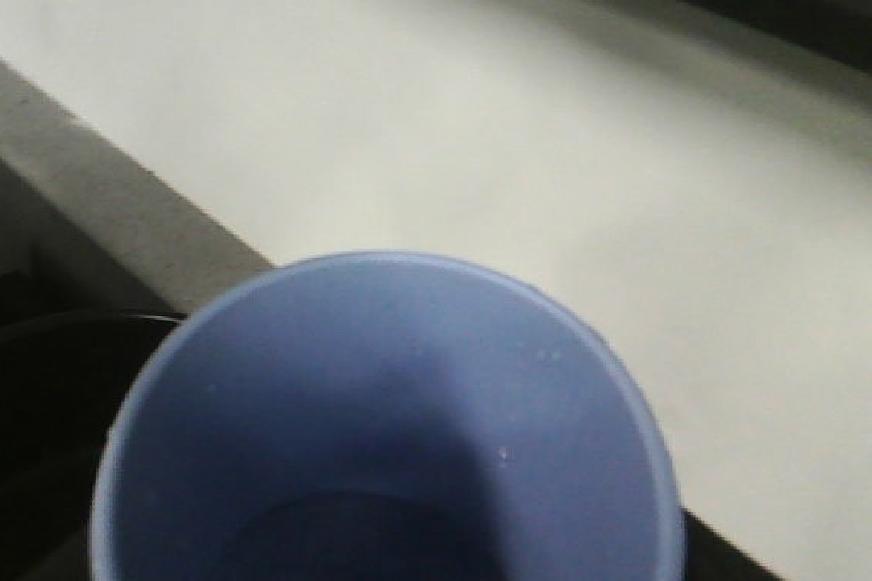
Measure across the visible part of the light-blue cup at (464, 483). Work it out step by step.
Actual span: about 7.4 cm
Opposite edges: (97, 483), (673, 483)
Span in the image = 673 - 97 = 576 px
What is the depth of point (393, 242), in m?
0.492
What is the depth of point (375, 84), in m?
0.449
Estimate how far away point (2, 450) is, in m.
0.311
